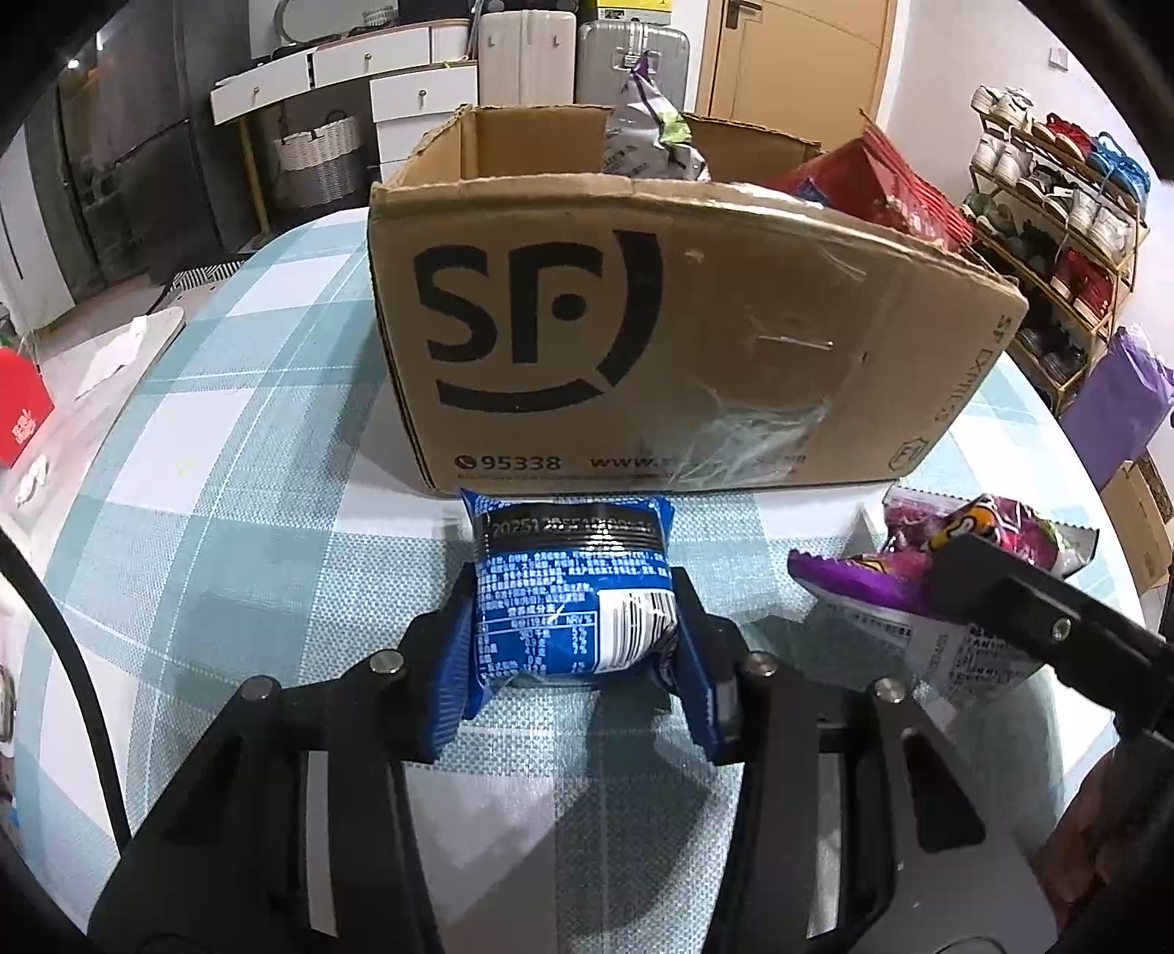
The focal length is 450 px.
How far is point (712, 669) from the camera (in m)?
0.077
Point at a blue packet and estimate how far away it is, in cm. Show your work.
Location: (572, 581)
Endpoints: (476, 603), (675, 600)
Apparent size = √((675 - 476)² + (603 - 600)²) = 199 px
Real size ≈ 4.9 cm
Depth = focal length × real size / apparent size = 450 × 4.9 / 199 = 11.1 cm
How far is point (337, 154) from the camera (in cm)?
127.7
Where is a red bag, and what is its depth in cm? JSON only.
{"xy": [910, 203], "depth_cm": 9.9}
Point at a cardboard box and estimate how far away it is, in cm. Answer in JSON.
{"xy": [580, 329], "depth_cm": 11.0}
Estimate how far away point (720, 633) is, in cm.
9.0
